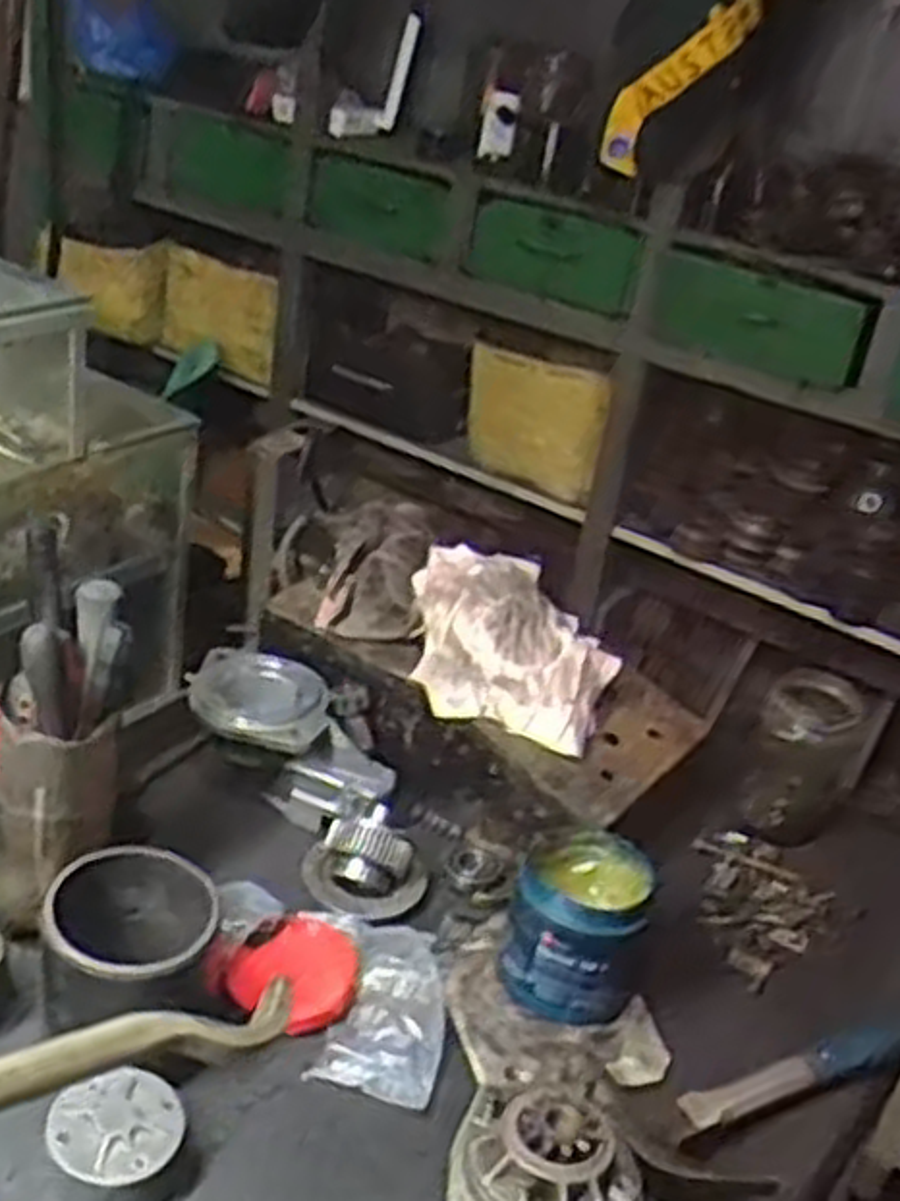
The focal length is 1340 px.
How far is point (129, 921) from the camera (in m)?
0.800
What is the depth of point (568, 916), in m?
0.881
